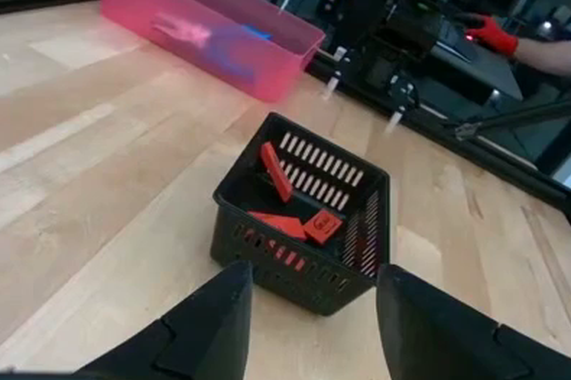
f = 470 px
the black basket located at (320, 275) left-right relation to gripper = Right.
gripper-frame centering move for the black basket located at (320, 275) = Right: 2.0 centimetres / down: 8.0 centimetres.
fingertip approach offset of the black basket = 14.9 centimetres.
